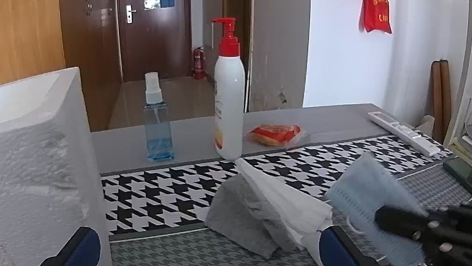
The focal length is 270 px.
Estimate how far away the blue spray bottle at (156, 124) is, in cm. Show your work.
Actual span ≈ 13.0 cm
Opposite edges: (149, 72), (161, 161)
Apparent span = √((161 − 149)² + (161 − 72)²) = 90 px
Distance = focal length × actual span ÷ apparent span = 270 × 13.0 ÷ 90 = 39.0 cm
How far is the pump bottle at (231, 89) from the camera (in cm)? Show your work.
Actual span ≈ 4.0 cm
Opposite edges: (214, 89), (245, 89)
Apparent span = 245 − 214 = 31 px
Distance = focal length × actual span ÷ apparent span = 270 × 4.0 ÷ 31 = 34.8 cm
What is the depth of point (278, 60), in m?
1.638
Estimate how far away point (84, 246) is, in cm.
9.1
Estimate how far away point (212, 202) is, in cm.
28.7
